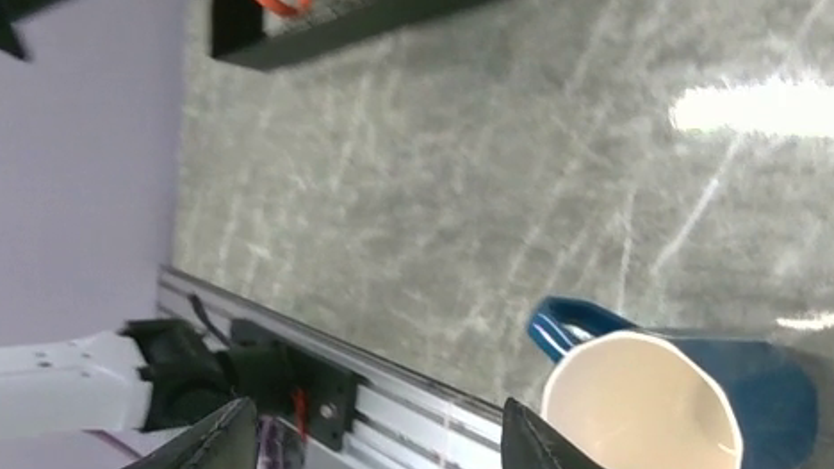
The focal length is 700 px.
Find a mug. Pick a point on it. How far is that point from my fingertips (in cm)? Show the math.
Where the fingertips would meet: at (375, 418), depth ≈ 14.9 cm
Mug: at (701, 419), depth ≈ 35.2 cm
Ahead = object depth − fingertip depth = 35.2 − 14.9 = 20.3 cm
Right of the fingertips ≈ 15.7 cm
Down from the fingertips ≈ 2.6 cm
Distance = √(ahead² + right² + down²) = √(20.3² + 15.7² + 2.6²) = 25.8 cm
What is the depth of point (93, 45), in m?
0.725
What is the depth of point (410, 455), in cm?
52.5
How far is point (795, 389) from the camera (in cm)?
29.1
